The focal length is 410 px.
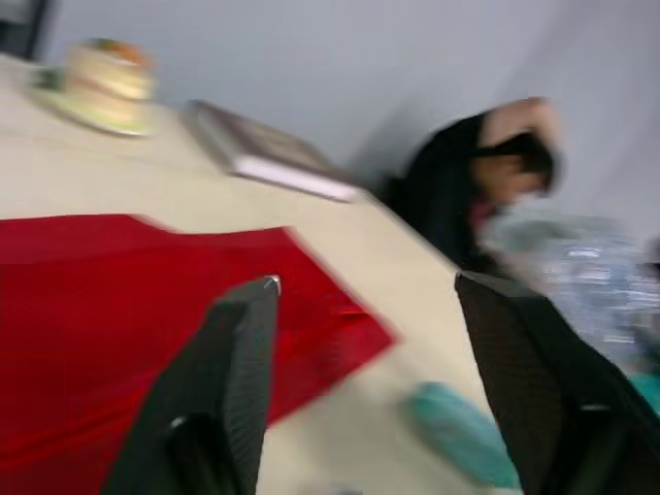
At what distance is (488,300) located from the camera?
0.085 metres

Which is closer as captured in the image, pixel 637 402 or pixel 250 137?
pixel 637 402

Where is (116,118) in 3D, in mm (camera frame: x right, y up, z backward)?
(-234, 142, -436)

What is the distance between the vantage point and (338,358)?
12.10 inches

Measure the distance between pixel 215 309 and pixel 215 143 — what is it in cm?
50.5

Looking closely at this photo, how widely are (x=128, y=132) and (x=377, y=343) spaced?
0.358 meters

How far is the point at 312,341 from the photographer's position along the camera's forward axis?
0.305 meters

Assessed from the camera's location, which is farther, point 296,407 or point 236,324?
point 296,407

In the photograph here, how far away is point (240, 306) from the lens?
0.077 m

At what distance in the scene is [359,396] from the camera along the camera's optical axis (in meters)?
0.288

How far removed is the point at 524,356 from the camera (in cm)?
7.0

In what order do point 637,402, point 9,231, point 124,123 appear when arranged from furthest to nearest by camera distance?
point 124,123 → point 9,231 → point 637,402

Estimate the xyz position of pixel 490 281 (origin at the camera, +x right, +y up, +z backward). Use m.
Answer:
(0.036, -0.007, -0.091)

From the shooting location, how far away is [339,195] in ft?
2.330

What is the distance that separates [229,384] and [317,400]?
21.2 centimetres

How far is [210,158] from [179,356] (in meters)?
0.513

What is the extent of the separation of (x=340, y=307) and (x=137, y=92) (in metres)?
0.329

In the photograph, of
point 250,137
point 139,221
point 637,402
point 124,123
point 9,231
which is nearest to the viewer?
point 637,402

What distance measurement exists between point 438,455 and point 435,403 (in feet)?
0.115

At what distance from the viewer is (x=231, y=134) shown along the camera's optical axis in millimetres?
555

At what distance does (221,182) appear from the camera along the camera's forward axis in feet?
1.627

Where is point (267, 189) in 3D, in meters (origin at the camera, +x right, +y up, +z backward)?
(-0.090, 0.084, -0.568)

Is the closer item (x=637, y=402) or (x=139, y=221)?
(x=637, y=402)
